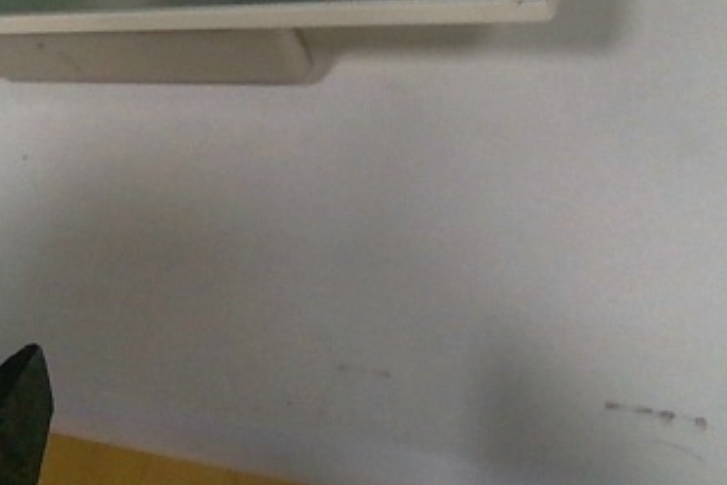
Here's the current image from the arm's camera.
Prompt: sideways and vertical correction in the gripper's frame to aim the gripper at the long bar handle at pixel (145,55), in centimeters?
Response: left by 6.6cm, down by 4.4cm

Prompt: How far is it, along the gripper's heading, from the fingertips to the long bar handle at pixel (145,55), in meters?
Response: 0.193m

